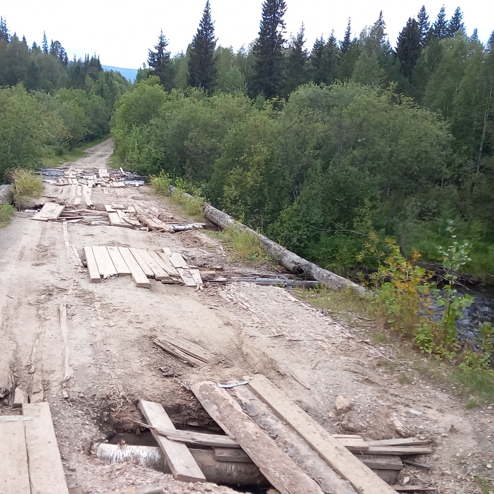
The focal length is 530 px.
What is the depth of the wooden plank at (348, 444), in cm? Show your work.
Opposite edges: (332, 435), (368, 448)
Real span ~ 29.2 cm
Span in the image = sqrt((368 - 332)**2 + (448 - 435)**2) = 38 px
Depth = focal length * real span / span in the image = 530 * 29.2 / 38 = 407.3 cm
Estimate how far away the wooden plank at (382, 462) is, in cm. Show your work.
Opposite edges: (360, 460), (402, 462)
Real span ~ 31.2 cm
Span in the image = sqrt((402 - 360)**2 + (462 - 460)**2) = 42 px
Depth = focal length * real span / span in the image = 530 * 31.2 / 42 = 393.7 cm
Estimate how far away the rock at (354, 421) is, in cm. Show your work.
Opposite edges: (339, 423), (366, 423)
Real span ~ 22.6 cm
Span in the image = 366 - 339 = 27 px
Depth = focal length * real span / span in the image = 530 * 22.6 / 27 = 443.6 cm
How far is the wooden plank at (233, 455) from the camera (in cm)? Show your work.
Opposite edges: (214, 458), (252, 460)
Real span ~ 27.6 cm
Span in the image = sqrt((252 - 214)**2 + (460 - 458)**2) = 38 px
Depth = focal length * real span / span in the image = 530 * 27.6 / 38 = 384.9 cm
